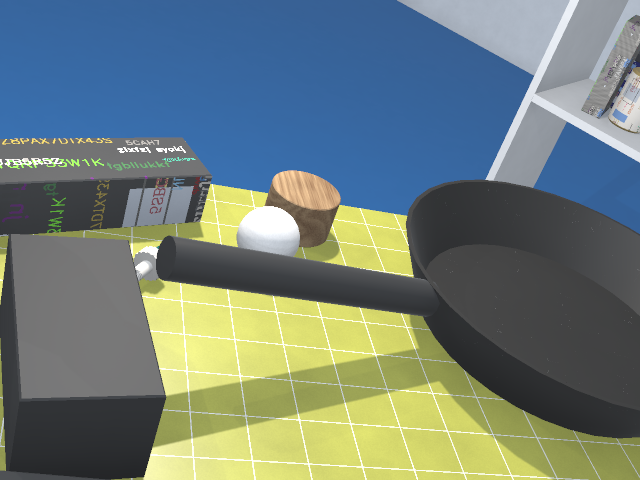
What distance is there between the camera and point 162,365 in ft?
1.428

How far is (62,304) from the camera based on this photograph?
0.373 m

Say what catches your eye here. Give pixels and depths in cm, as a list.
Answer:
- ball (269, 231): 50.8 cm
- pan (500, 279): 60.3 cm

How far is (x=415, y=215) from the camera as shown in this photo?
565 mm

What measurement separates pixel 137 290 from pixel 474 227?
313mm

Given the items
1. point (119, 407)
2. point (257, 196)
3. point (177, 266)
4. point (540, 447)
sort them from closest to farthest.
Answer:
point (119, 407) < point (177, 266) < point (540, 447) < point (257, 196)

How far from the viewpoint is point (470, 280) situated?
589 mm

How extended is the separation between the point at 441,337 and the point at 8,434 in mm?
263

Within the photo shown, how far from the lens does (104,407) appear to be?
1.112 ft

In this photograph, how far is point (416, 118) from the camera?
10.004 ft

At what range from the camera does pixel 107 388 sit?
340mm

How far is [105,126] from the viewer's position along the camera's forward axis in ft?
7.622

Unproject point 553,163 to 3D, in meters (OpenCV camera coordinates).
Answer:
(0.862, -0.283, 3.088)

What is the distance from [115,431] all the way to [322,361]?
6.06 inches

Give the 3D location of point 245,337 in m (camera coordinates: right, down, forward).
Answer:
(-0.042, 0.055, 0.473)

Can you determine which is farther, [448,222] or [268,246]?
[448,222]

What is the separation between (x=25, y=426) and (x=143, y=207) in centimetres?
21.3
